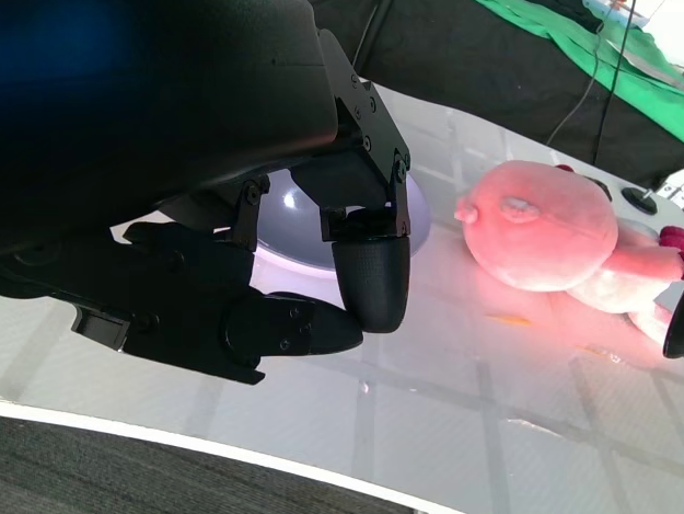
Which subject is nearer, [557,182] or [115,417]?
[115,417]

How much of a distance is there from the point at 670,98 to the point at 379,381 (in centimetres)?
93.8

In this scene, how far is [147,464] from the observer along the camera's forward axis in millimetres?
805

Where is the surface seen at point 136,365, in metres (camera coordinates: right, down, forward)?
(-0.106, 0.056, 0.224)

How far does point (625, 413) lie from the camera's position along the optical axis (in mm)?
331

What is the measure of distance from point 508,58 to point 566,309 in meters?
0.688

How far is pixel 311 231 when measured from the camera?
33.3cm

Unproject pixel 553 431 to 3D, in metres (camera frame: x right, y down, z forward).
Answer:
(0.145, 0.119, 0.293)

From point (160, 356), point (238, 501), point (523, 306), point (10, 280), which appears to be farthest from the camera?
point (238, 501)

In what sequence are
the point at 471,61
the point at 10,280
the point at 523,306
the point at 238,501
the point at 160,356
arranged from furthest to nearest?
the point at 471,61
the point at 238,501
the point at 523,306
the point at 160,356
the point at 10,280

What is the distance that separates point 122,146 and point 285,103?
0.105ft

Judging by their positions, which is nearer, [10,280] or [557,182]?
[10,280]

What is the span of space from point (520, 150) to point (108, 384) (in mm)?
589

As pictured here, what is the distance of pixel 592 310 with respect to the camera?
40.9 cm

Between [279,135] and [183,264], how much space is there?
36 millimetres

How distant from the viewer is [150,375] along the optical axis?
0.731 feet

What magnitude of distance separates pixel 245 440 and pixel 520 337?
9.13 inches

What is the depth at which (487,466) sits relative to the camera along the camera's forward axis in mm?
258

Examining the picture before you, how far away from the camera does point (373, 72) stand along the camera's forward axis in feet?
3.079

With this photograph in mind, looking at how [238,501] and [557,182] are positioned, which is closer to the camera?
[557,182]

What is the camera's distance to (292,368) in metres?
0.255

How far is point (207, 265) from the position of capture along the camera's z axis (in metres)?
0.100

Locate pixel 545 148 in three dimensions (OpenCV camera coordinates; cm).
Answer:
(31.2, -16.6, 65.9)
